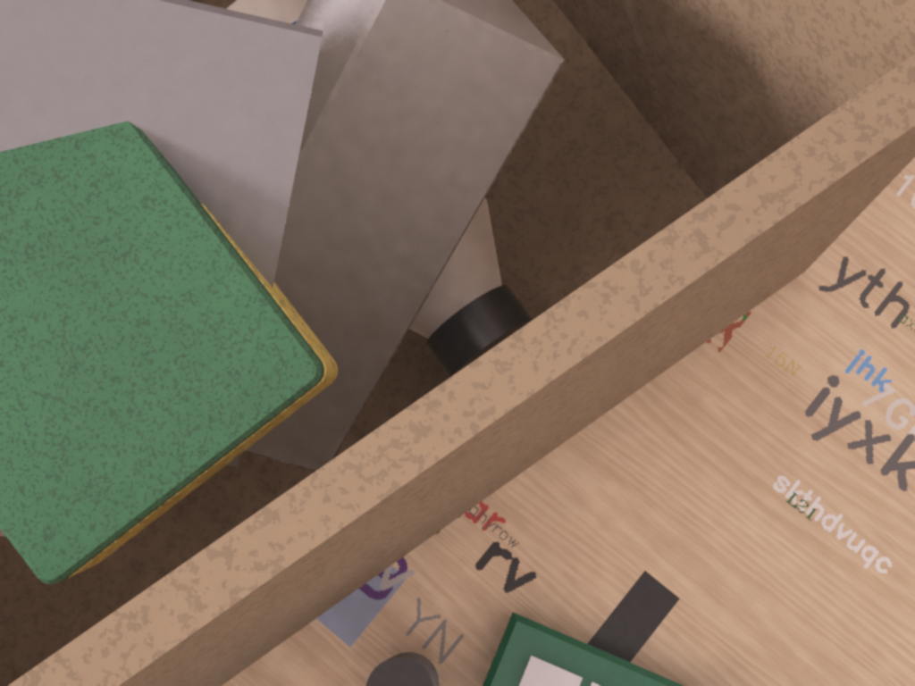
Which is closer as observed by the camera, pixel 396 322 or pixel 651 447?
pixel 396 322

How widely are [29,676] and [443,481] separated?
0.093 m

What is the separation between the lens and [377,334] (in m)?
0.351

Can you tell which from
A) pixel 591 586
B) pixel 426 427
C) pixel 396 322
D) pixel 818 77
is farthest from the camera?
pixel 591 586

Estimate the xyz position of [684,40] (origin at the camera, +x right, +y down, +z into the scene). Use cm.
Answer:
(6.2, -8.3, 37.6)

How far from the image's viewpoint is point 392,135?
32.3cm

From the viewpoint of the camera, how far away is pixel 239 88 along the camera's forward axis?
276 mm

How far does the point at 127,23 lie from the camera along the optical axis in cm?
27.0

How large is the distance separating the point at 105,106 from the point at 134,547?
184mm

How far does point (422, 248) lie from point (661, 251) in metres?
0.091

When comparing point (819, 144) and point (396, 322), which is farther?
point (396, 322)

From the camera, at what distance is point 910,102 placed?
0.882 feet

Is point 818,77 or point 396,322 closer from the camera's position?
point 818,77

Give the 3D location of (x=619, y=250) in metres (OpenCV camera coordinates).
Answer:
(0.051, -0.029, 0.436)

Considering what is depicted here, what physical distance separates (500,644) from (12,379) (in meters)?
0.183

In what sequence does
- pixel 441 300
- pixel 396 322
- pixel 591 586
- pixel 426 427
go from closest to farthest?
pixel 426 427 < pixel 396 322 < pixel 441 300 < pixel 591 586

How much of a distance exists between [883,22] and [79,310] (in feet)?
0.565

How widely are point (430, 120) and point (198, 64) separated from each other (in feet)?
0.220

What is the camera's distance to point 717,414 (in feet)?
1.408

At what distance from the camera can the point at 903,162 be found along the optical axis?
12.62 inches

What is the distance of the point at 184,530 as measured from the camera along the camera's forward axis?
42.1cm

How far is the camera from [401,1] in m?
0.306

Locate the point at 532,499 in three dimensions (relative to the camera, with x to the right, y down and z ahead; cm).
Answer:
(2.3, 4.8, 42.5)
